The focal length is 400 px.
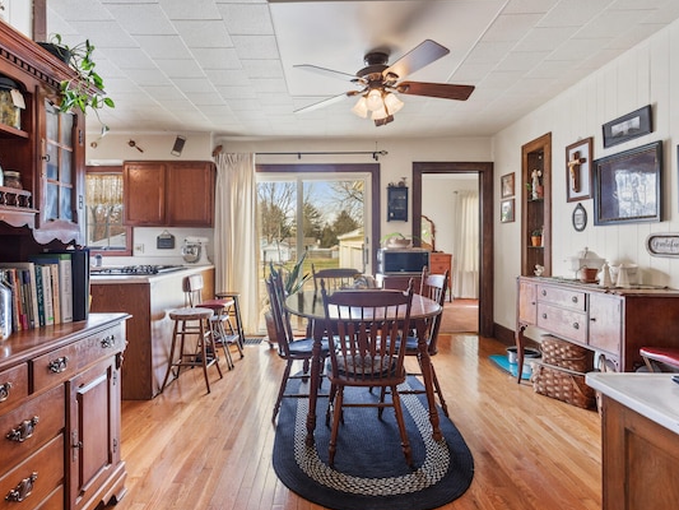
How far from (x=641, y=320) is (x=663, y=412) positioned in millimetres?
1972

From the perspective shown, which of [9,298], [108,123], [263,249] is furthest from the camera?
[263,249]

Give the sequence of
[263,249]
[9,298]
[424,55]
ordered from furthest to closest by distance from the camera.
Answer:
[263,249] → [424,55] → [9,298]

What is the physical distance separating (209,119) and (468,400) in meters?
3.78

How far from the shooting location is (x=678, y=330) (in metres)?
2.42

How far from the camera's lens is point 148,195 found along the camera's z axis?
4.77 metres

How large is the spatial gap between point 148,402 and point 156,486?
3.90 ft

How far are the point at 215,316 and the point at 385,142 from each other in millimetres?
3054

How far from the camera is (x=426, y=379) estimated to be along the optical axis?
2401 mm

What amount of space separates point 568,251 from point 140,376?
3.79 m

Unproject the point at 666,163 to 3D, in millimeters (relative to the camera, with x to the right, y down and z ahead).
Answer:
(2098, -583, 2680)

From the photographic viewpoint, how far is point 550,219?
3.98 metres

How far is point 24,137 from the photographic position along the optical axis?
4.94 ft

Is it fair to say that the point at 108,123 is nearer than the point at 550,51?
No

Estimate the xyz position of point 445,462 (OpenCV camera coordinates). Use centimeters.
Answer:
(56, 110, 214)

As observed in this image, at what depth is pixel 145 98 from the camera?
3760 millimetres

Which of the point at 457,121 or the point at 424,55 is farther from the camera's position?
the point at 457,121

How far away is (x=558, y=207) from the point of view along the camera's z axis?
12.7 ft

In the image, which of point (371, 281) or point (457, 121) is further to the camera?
point (457, 121)

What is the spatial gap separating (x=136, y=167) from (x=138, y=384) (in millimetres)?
2857

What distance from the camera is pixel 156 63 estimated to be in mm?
3022

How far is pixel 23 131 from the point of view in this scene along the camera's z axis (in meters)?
1.49

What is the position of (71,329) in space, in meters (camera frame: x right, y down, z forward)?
(-1.06, 0.30, 1.55)
